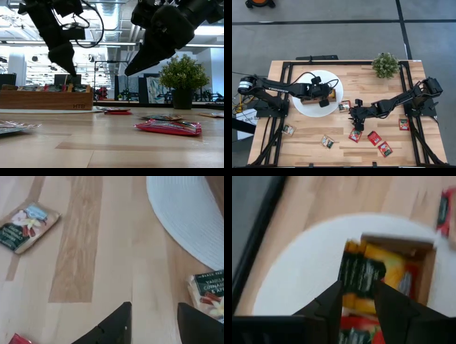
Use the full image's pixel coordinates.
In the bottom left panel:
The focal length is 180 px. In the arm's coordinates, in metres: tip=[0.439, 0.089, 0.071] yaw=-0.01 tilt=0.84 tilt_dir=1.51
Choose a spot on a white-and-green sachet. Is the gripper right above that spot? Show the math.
White-and-green sachet: pixel (222, 299)
Spot straight below the gripper: (143, 335)
Gap right in the image ≈ 0.082 m
Gap up in the image ≈ 0.034 m
Image right, in the arm's axes = (cos(yaw), sin(yaw)) = (cos(-0.01), sin(-0.01)) = (1.000, -0.010)
Image up, in the arm's axes = (-sin(yaw), cos(yaw)) = (0.010, 1.000)
Move = gap right * image right + gap up * image up = 0.082 * (1.000, -0.010) + 0.034 * (0.010, 1.000) = (0.082, 0.033) m
New position = tip + move = (0.439, 0.089) + (0.082, 0.033) = (0.521, 0.122) m
Distance to move = sqrt(0.082^2 + 0.033^2) = 0.088 m
Lined up (within 0.02 m)? 0.088 >= 0.02, so no
